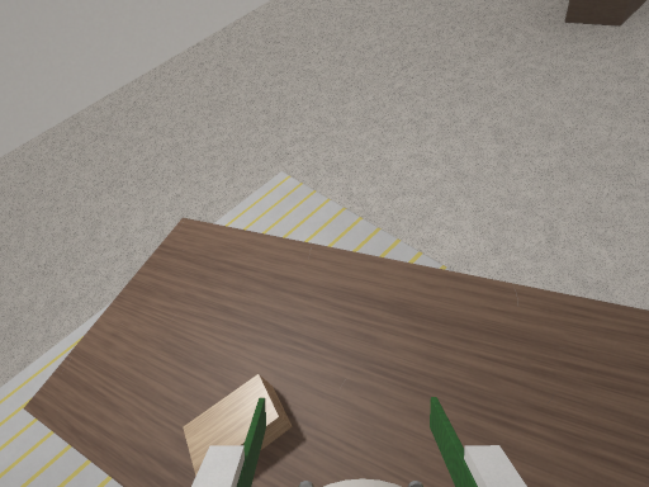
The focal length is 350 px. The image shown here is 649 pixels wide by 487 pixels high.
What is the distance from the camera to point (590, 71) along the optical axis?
194.2 cm

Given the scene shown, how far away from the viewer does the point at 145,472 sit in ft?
0.928

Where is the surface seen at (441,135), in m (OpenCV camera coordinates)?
(0.643, -0.594, 1.936)

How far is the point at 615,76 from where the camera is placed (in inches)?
73.24

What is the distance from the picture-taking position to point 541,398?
243 mm

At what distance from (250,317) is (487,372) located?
21.5cm

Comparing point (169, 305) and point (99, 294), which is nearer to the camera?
point (169, 305)

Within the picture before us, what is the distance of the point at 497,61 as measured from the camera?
7.374 feet

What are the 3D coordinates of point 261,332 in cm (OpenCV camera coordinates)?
(-6.0, 8.5, 33.6)

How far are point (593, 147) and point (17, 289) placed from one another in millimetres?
3141

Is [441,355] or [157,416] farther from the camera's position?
[157,416]

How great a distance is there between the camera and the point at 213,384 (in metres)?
0.315

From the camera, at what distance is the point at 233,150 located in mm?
2419

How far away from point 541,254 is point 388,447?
1.343 metres

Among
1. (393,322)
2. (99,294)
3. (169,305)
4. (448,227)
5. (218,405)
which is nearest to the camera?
(218,405)

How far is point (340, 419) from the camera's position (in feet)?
0.883

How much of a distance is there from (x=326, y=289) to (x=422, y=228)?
1297mm

